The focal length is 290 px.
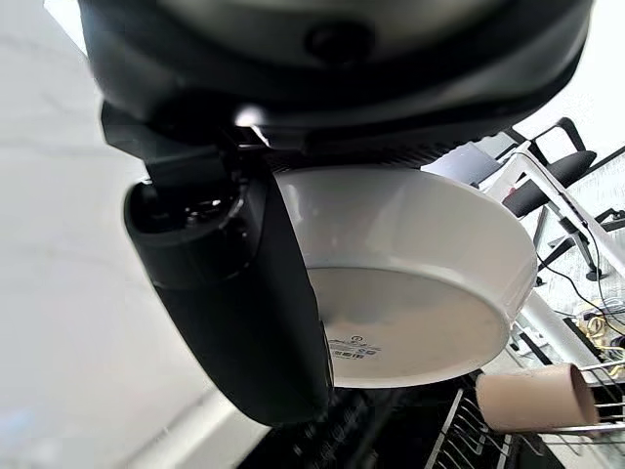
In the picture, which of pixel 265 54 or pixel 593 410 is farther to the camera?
pixel 593 410

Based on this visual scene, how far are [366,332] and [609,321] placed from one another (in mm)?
1362

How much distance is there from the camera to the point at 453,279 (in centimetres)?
9.8

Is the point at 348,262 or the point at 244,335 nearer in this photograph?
the point at 244,335

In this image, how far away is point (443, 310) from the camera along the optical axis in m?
0.112

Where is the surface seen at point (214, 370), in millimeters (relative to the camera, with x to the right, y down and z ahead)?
(-23, 29, 69)

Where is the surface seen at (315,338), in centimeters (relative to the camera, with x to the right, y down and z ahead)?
(0.1, 2.4, 7.6)

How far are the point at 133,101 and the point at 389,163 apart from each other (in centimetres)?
7.0

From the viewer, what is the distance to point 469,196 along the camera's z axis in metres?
0.104

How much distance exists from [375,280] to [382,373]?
0.090 m

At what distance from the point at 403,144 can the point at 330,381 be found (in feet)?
0.222

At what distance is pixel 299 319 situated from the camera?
0.068m

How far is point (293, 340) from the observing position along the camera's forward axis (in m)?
0.068

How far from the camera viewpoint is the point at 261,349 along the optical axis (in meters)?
0.065

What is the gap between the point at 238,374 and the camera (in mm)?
69

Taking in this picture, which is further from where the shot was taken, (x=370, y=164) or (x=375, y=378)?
(x=375, y=378)

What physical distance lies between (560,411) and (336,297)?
34.7cm

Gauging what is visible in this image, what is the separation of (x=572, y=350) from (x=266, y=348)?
79.8 centimetres

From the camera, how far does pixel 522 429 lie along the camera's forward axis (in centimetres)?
33.0

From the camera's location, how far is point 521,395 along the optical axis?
1.100 ft

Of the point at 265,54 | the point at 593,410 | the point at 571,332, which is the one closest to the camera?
the point at 265,54

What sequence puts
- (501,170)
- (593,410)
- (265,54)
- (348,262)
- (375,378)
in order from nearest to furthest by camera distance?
(265,54), (348,262), (375,378), (593,410), (501,170)

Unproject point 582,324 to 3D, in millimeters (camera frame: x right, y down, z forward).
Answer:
(1017, 297, 1099)
